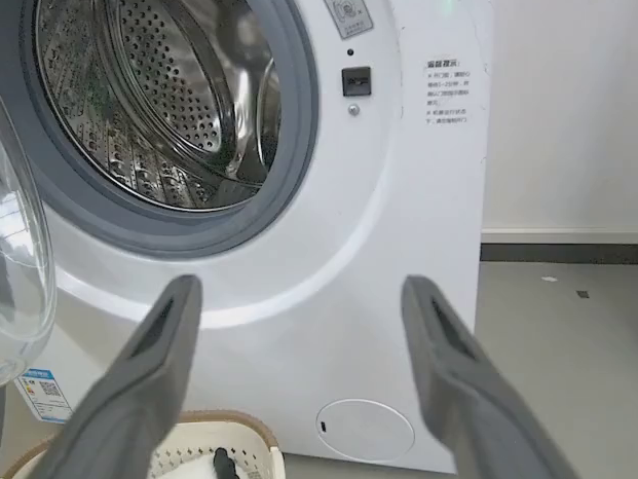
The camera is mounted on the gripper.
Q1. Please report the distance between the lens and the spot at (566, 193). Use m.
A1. The spot at (566, 193) sits about 0.909 meters away.

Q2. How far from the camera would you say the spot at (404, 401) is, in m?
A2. Close to 0.541 meters.

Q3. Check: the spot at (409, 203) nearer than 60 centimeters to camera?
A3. yes

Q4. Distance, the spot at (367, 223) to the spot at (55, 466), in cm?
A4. Around 39.5 centimeters.

